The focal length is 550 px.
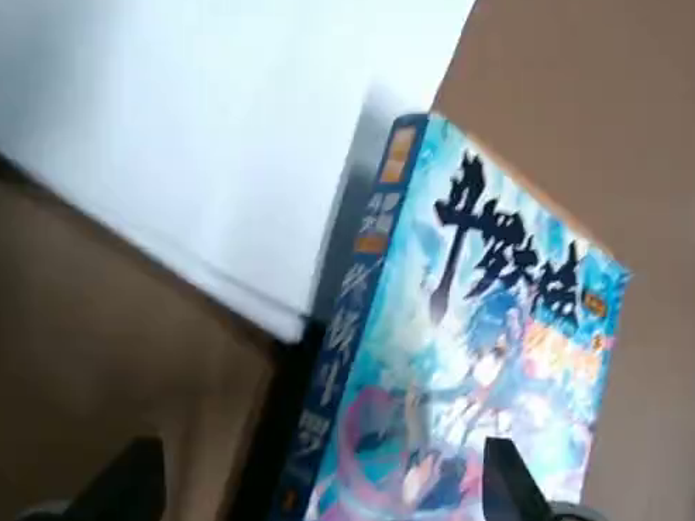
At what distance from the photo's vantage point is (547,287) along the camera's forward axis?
208 mm

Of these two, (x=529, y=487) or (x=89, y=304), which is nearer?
(x=529, y=487)

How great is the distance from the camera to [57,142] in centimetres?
12.3

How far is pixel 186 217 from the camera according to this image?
0.14 m

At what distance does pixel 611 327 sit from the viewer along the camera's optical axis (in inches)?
9.41

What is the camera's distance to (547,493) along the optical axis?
21.3 cm

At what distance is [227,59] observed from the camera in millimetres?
149

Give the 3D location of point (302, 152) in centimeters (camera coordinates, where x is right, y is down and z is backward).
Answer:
(-1.4, -3.3, -16.9)

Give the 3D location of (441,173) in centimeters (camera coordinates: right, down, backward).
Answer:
(2.8, -2.6, -16.5)

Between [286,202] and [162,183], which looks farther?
[286,202]

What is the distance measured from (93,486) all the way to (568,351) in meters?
0.18

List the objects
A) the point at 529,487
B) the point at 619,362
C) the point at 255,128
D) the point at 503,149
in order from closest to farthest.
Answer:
the point at 529,487 < the point at 255,128 < the point at 503,149 < the point at 619,362

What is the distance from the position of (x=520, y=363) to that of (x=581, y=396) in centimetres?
4.8

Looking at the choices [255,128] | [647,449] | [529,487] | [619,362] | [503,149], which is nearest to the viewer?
[529,487]

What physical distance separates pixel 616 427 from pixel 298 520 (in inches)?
12.86

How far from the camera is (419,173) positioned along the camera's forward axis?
0.521 feet

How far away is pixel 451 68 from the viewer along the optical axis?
224 millimetres

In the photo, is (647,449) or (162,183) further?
(647,449)

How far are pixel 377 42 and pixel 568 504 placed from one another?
0.497ft

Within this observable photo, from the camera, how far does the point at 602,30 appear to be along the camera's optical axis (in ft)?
1.06

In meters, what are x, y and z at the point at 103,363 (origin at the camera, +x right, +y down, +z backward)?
(-0.060, 0.026, -0.136)

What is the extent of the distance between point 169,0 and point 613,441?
393 mm

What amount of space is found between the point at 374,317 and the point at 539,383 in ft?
0.30
